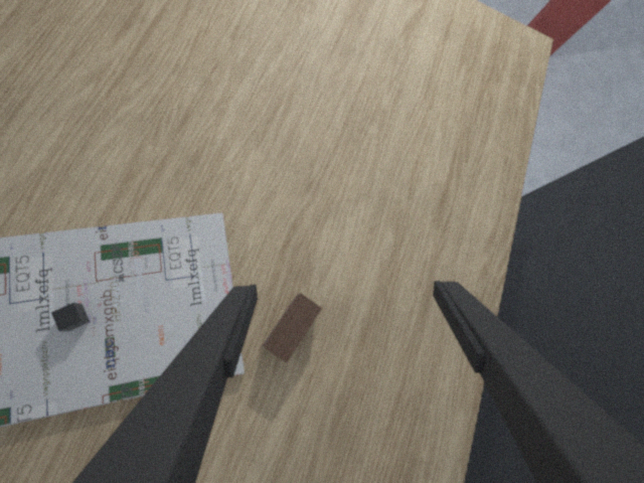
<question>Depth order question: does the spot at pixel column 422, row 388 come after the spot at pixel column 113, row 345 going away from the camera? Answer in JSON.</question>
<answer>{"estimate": true}</answer>
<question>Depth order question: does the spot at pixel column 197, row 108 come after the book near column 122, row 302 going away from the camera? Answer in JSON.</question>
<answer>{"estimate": true}</answer>
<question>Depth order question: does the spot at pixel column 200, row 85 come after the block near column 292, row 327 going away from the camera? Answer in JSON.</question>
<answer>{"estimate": true}</answer>
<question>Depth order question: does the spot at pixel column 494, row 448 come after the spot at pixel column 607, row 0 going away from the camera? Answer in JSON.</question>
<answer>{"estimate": false}</answer>
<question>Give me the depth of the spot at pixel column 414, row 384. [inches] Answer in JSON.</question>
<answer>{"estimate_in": 15.1}</answer>
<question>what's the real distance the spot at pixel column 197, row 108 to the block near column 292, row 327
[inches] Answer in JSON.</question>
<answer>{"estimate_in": 10.7}</answer>
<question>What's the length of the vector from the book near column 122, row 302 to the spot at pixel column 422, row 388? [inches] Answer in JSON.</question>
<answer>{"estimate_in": 12.5}</answer>
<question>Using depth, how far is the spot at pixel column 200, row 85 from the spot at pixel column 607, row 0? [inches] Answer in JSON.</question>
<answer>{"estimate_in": 56.9}</answer>
